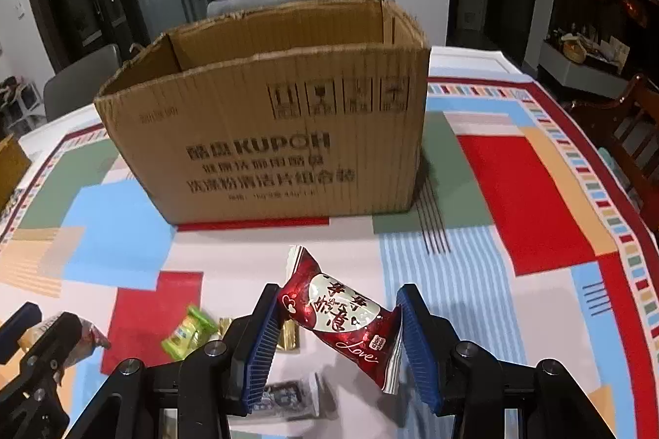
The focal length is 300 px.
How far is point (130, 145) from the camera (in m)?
0.184
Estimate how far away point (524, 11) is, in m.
1.852
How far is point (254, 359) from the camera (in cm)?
7.1
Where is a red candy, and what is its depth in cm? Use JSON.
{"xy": [343, 321], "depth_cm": 9.5}
